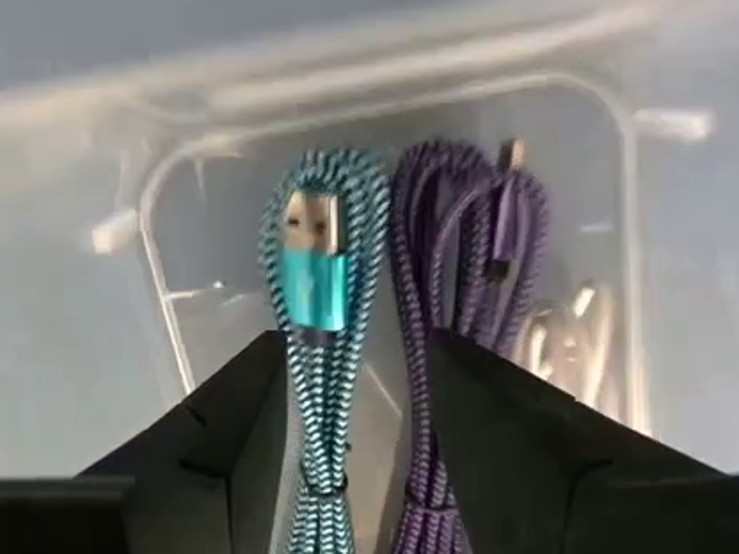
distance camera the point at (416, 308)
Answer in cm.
Around 13.1 cm

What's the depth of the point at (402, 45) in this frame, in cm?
Around 12.9 cm

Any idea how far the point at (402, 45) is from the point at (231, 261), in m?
Around 0.064 m

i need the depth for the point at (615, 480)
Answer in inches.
Around 2.3 in

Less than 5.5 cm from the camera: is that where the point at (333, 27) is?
No

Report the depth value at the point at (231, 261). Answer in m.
Around 0.139 m

